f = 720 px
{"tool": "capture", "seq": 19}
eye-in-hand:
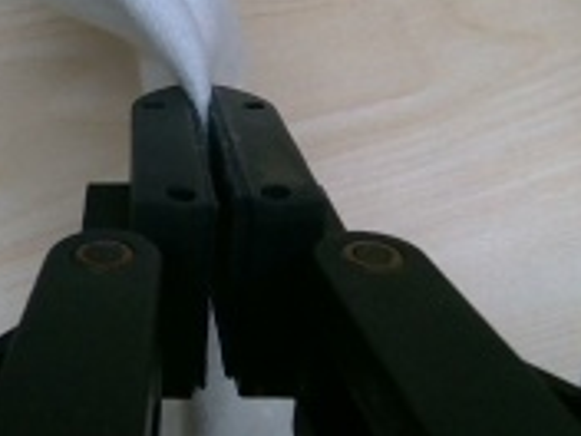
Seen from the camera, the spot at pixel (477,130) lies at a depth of 0.198 m.
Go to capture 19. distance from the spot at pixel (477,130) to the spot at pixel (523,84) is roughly 0.017 m
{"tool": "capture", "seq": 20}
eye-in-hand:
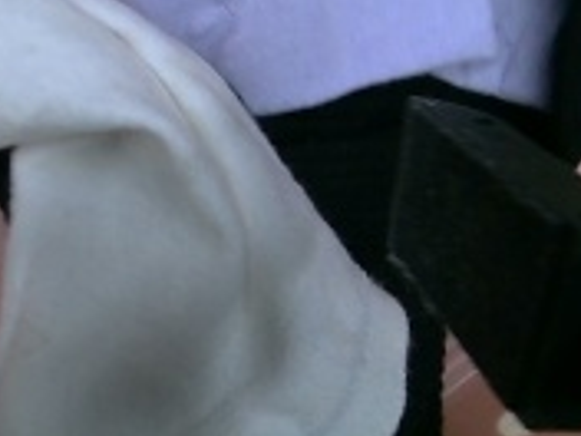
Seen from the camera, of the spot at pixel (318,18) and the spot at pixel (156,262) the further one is the spot at pixel (318,18).
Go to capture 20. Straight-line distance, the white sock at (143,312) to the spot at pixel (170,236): 0.013 m.
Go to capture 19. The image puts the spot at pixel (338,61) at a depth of 0.186 m.
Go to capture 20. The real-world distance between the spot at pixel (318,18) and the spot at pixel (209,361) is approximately 0.077 m.
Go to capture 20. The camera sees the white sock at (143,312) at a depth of 0.117 m.
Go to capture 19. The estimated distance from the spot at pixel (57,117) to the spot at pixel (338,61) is 0.073 m.
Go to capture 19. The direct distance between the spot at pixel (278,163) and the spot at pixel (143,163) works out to 0.017 m.
